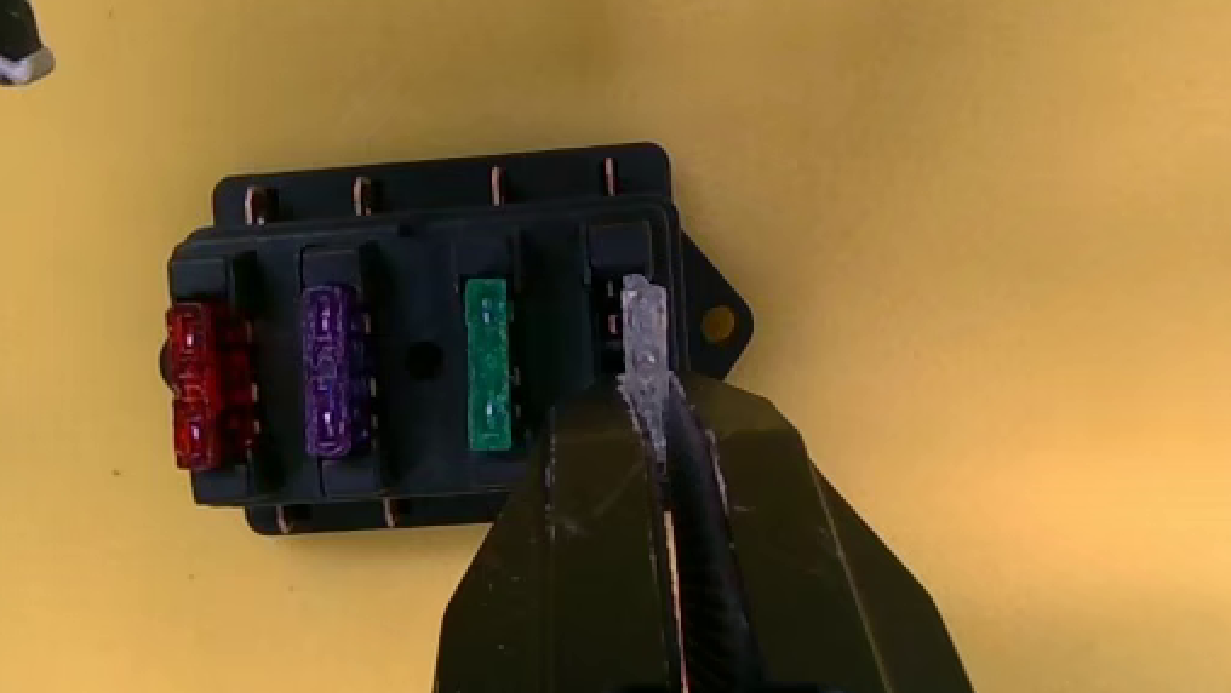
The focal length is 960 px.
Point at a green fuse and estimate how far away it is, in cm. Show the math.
Position in the image: (485, 301)
Edges: (485, 279), (491, 451)
Apparent size = √((491 - 485)² + (451 - 279)²) = 172 px
True size ≈ 2.0 cm
Distance from the camera = focal length × true size / apparent size = 960 × 2.0 / 172 = 11.2 cm
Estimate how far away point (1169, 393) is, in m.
0.129
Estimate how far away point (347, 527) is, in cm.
12.7
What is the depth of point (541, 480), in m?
0.075
